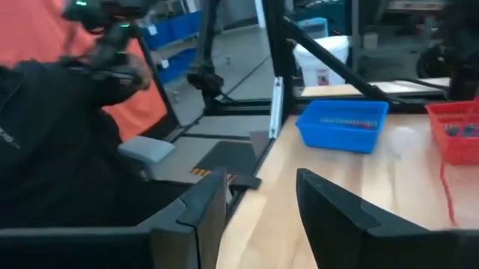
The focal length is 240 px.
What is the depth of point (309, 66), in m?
2.180
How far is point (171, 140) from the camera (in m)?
2.482
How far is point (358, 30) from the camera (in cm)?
228.9
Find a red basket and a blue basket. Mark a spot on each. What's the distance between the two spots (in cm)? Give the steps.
Red basket: pixel (456, 114), depth: about 42.1 cm
Blue basket: pixel (346, 130), depth: about 43.2 cm
Gap across the image: about 19.1 cm
Depth gap = 43.2 - 42.1 = 1.1 cm
Total distance = sqrt(gap across the image^2 + depth gap^2) = sqrt(19.1^2 + 1.1^2) = 19.1 cm
